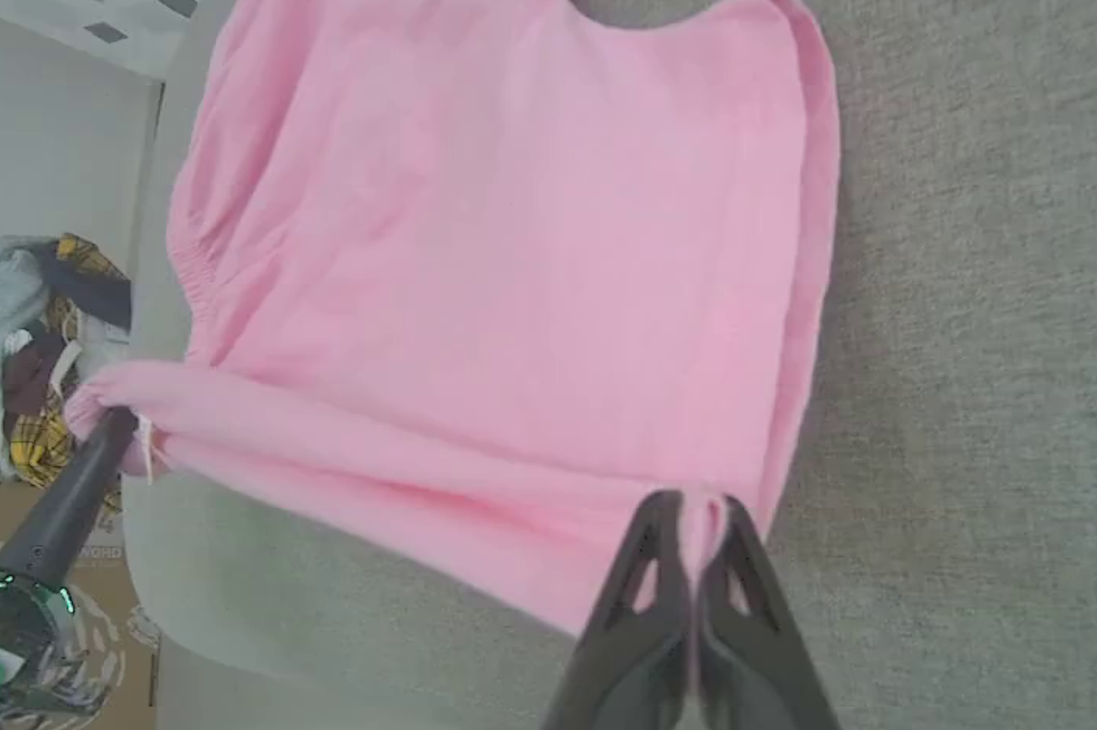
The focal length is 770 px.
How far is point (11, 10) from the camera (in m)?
1.263
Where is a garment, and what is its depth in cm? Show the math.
Position in the image: (501, 218)
Opposite edges: (387, 546), (596, 24)
Span in the image = √((596 − 387)² + (546 − 24)²) = 562 px
Real span ≈ 14.7 cm
Distance from the camera = focal length × real span ÷ span in the image = 770 × 14.7 ÷ 562 = 20.1 cm
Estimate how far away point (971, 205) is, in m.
0.142
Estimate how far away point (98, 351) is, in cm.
132.1
